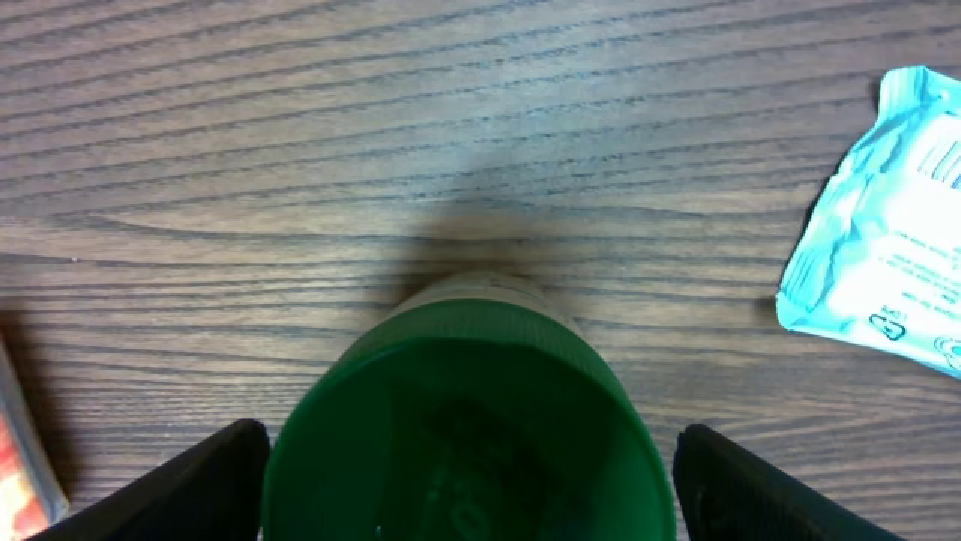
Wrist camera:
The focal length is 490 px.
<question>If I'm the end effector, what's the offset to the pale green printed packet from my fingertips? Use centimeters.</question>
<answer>right by 10.8, up by 1.0 and forward by 4.7</answer>
